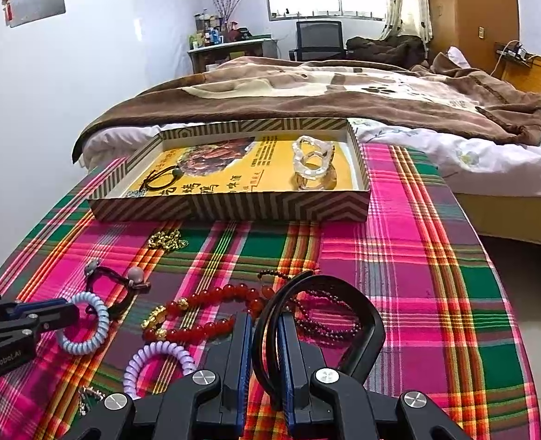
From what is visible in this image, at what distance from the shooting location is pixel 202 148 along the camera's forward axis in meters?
0.46

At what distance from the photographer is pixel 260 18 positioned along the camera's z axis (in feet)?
7.72

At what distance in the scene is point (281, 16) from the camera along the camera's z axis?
233.8 centimetres

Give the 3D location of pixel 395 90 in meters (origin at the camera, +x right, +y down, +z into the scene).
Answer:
(0.520, -0.551, 1.029)

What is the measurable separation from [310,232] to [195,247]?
109mm

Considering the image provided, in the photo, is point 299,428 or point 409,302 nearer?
point 299,428

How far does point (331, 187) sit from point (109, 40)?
76.89 inches

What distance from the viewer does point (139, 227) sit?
0.981 ft

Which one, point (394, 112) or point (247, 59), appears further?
point (247, 59)

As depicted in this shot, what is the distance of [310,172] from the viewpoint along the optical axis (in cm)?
29.0

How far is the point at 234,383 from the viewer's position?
0.239ft

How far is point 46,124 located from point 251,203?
1.51 metres

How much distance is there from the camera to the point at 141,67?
5.794 ft

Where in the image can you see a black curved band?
(371, 323)

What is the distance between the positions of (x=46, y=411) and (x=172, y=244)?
19.4 centimetres

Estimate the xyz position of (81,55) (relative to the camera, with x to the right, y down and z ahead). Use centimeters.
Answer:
(-110.0, -102.5, 122.0)

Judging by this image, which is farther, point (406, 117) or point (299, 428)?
point (406, 117)

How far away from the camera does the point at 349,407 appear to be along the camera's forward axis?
2.32 inches
